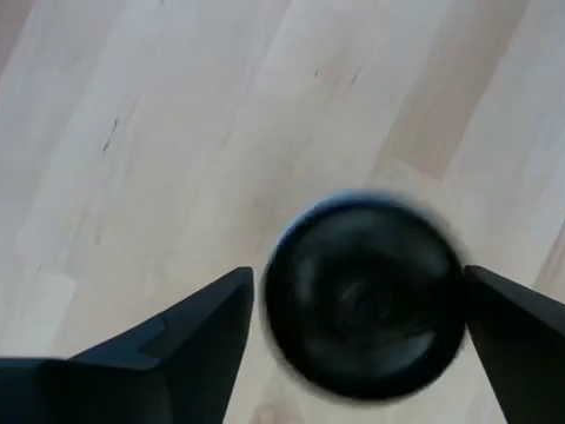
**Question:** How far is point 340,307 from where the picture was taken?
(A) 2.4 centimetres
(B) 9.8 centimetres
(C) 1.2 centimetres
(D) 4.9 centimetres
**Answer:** (B) 9.8 centimetres

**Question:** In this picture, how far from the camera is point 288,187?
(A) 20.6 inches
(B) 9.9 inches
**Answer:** (B) 9.9 inches

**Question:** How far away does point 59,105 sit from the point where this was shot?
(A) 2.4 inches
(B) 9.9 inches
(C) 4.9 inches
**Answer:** (B) 9.9 inches

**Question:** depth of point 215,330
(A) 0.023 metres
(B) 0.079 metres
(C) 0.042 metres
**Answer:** (B) 0.079 metres

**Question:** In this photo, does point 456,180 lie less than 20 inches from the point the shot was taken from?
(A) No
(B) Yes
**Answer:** (B) Yes

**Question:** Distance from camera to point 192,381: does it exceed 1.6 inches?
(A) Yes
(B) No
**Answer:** (A) Yes

